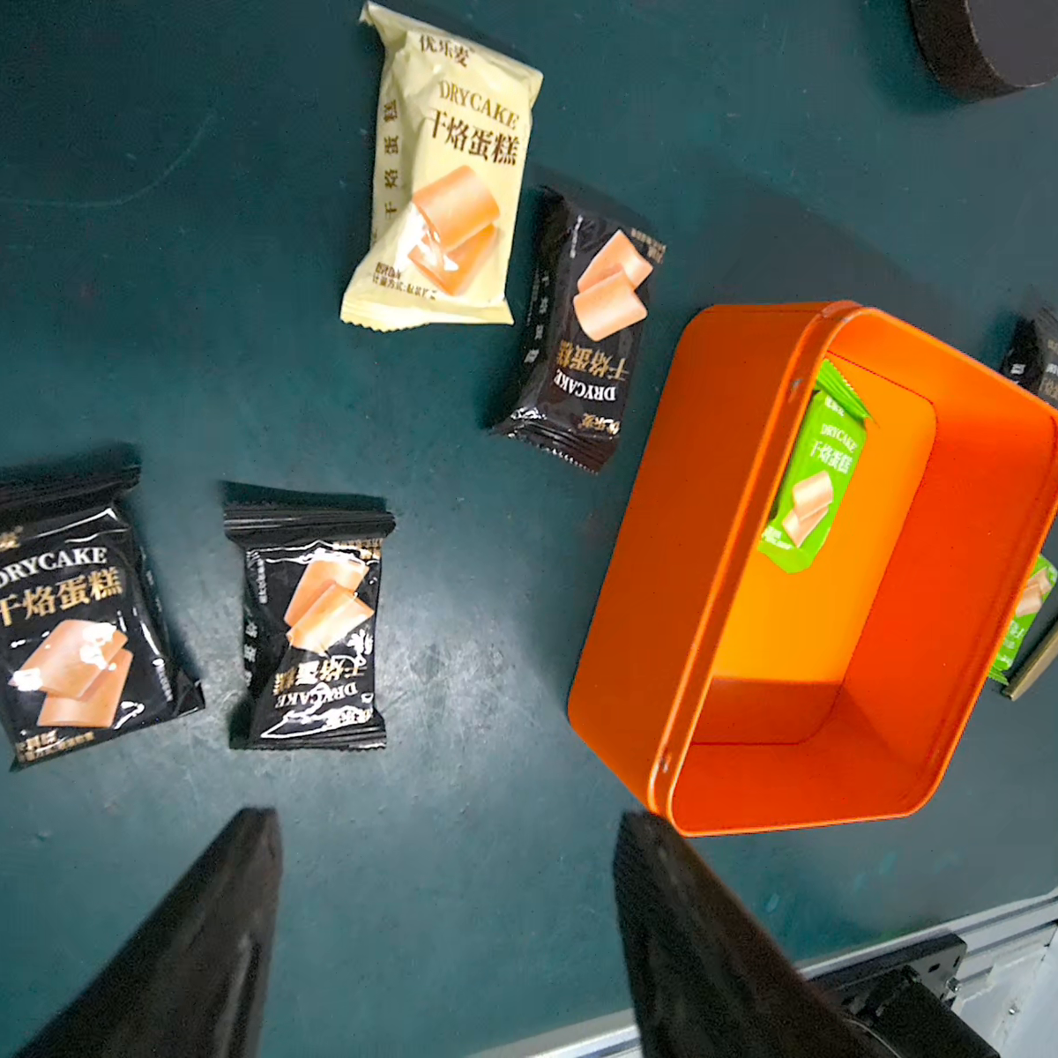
width of the black cookie packet @ column 598, row 258 (centimetres) ... 4.0
deeper object, the black cookie packet @ column 598, row 258 vs the pale yellow packet @ column 457, row 93 ... black cookie packet
camera depth of the green packet @ column 833, row 428 (centimetres) ... 25.2
dist the pale yellow packet @ column 457, row 93 to the green packet @ column 833, row 428 (centimetres) ... 19.8
